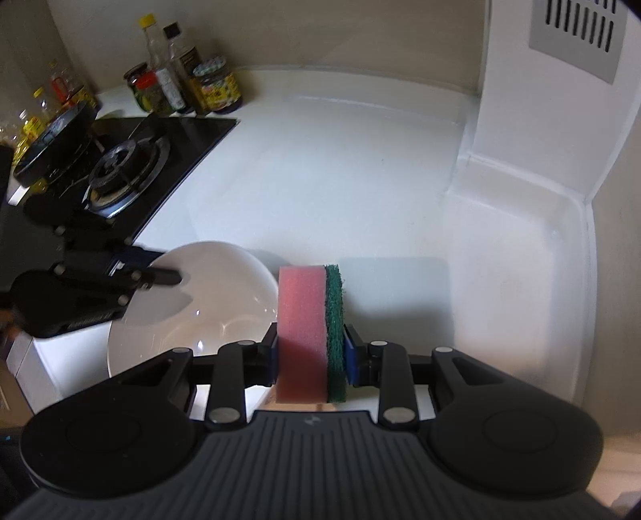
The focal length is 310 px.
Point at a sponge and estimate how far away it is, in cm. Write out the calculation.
Position in the image: (310, 293)
Edge pixels: (278, 334), (342, 334)
Size in pixels = 342 - 278 = 64 px
Physical size: about 2.7 cm
Depth = focal length * physical size / size in pixels = 310 * 2.7 / 64 = 13.1 cm
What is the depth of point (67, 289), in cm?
16.8
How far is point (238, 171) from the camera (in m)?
0.365
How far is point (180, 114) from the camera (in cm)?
49.3
